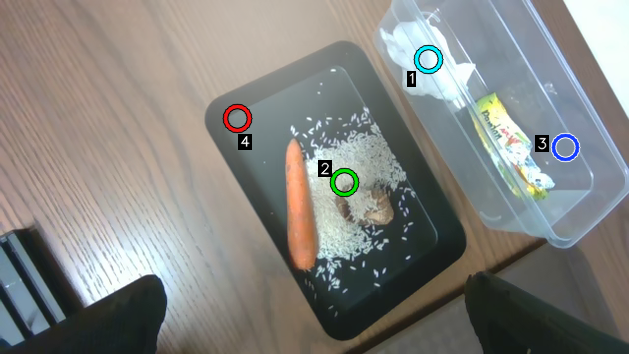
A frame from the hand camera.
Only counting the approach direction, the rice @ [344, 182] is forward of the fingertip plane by 254 millimeters.
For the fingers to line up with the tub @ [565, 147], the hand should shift 298 millimeters to the right.
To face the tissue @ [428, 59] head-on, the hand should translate 115 millimeters to the right and 37 millimeters up.
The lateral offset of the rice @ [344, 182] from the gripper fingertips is 31 millimeters to the right.
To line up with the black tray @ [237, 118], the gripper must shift left.
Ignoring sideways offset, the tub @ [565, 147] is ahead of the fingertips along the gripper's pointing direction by 286 millimeters.
